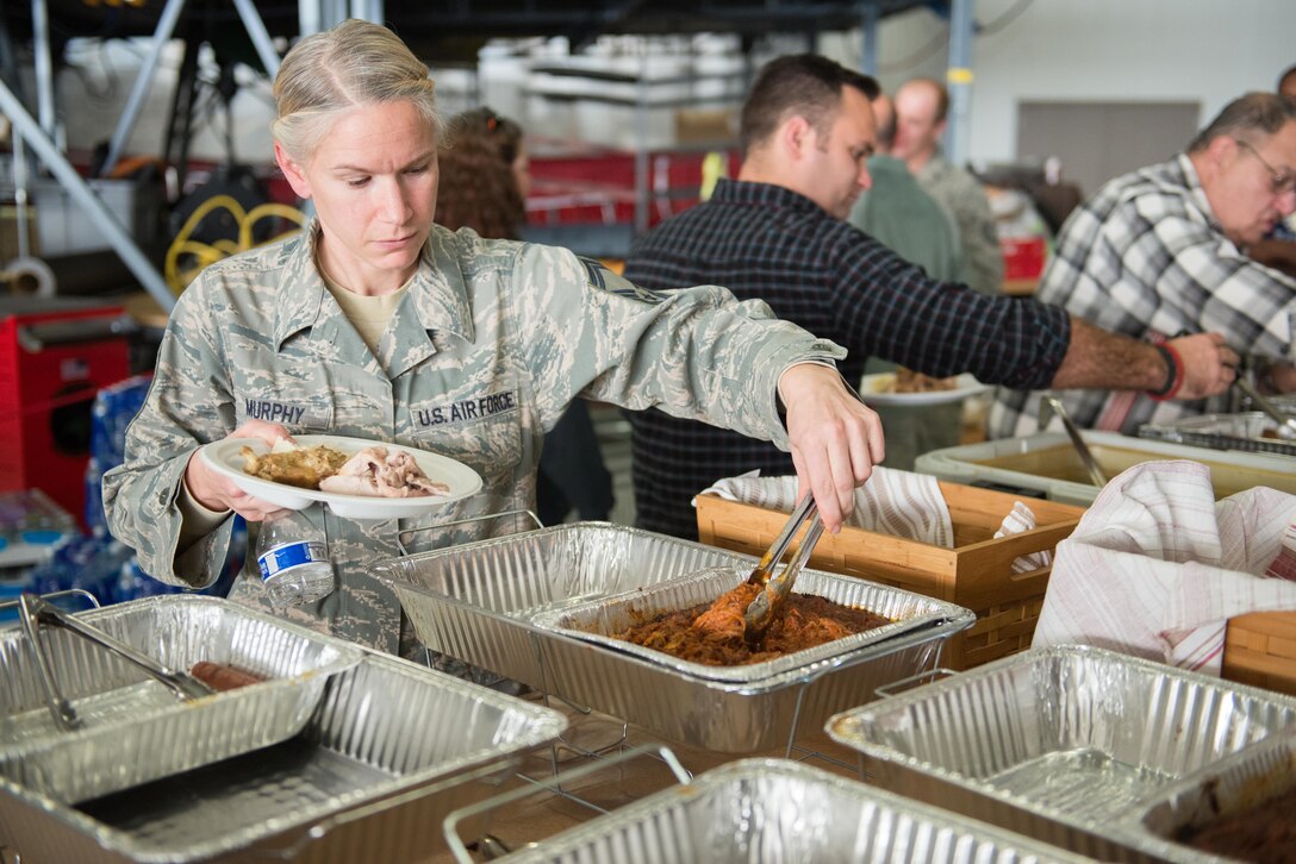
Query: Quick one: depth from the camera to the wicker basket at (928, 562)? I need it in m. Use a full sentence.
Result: From where the picture was taken, the wicker basket at (928, 562) is about 1.86 m away.
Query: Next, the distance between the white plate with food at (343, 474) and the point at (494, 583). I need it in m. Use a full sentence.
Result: distance from the white plate with food at (343, 474) to the point at (494, 583) is roughly 0.20 m
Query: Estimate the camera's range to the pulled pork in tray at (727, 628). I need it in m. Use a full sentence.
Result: Looking through the camera, the pulled pork in tray at (727, 628) is about 1.73 m away.
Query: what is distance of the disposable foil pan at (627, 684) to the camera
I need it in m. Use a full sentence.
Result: The distance from the camera to the disposable foil pan at (627, 684) is 1.66 m.
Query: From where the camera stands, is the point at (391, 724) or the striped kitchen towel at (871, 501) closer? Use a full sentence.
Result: In this photo, of the point at (391, 724) and the striped kitchen towel at (871, 501), the one closer to the camera is the point at (391, 724).
